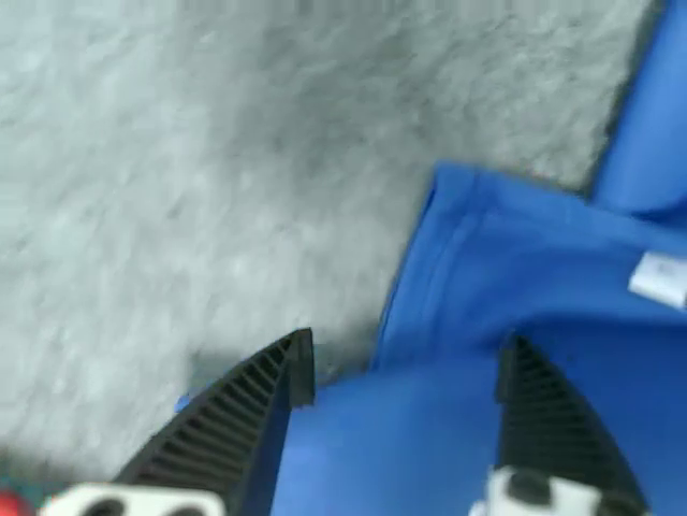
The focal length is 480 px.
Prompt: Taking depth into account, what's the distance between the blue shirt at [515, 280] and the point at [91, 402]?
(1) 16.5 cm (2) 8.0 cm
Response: (1) 16.5 cm

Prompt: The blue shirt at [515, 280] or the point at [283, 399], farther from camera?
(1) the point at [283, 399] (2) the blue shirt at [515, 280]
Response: (2) the blue shirt at [515, 280]

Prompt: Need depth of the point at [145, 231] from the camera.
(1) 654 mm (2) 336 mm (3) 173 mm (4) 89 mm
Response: (3) 173 mm

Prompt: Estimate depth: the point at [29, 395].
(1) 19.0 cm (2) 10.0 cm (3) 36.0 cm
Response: (1) 19.0 cm

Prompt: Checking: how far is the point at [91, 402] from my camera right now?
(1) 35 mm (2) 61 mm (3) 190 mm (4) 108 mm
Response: (3) 190 mm

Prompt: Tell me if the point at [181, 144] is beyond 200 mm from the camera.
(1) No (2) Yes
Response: (1) No

